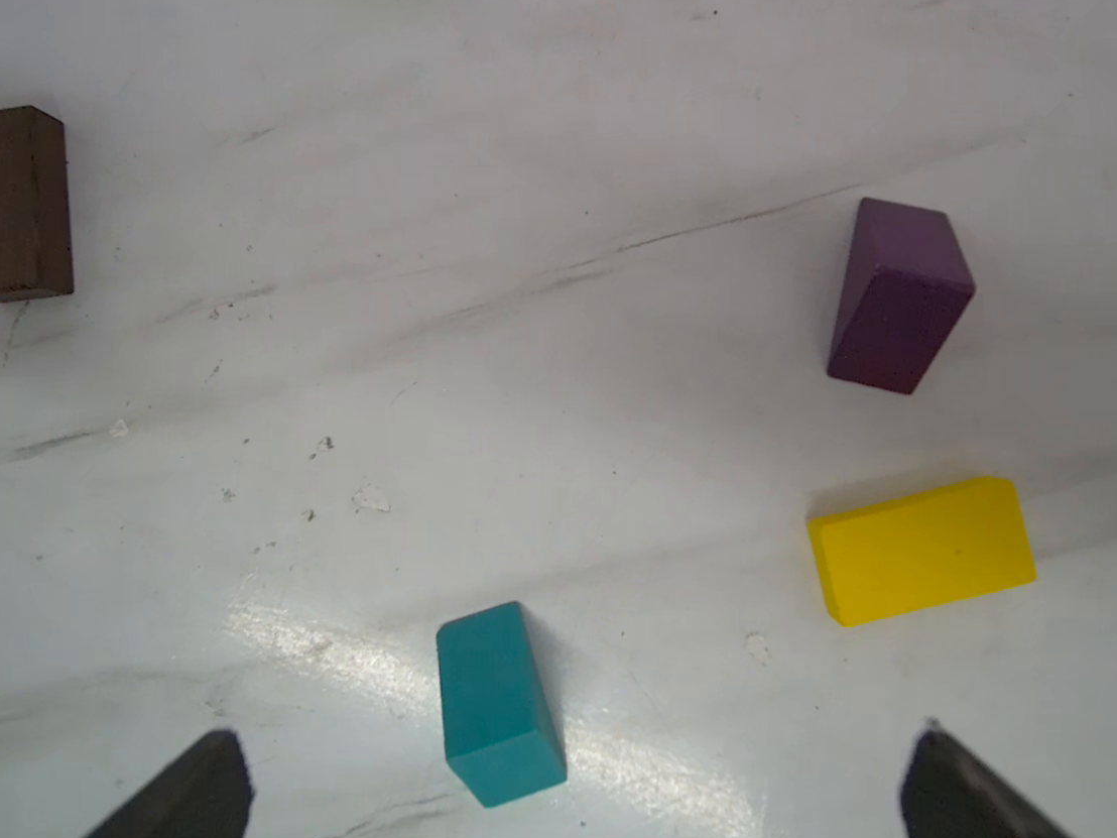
> What's the range from the camera to the teal block (cm)? Roughly is fine. Number only.
21
> how wide would u say the teal block is
I need it in cm. Roughly is fine. Number only.
3
